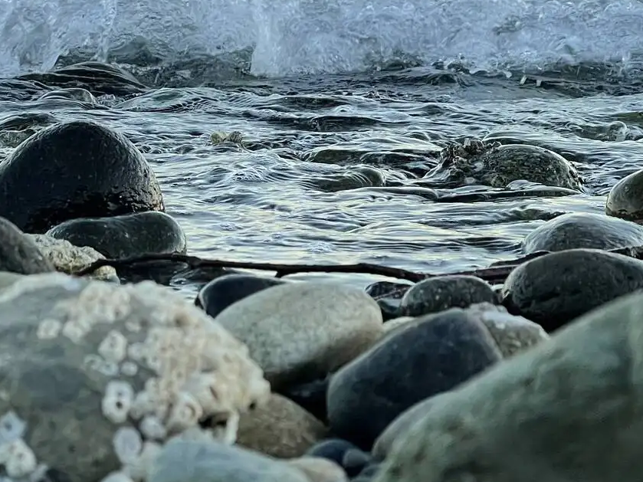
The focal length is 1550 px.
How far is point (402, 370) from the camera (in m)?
2.682
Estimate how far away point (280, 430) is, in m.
2.650
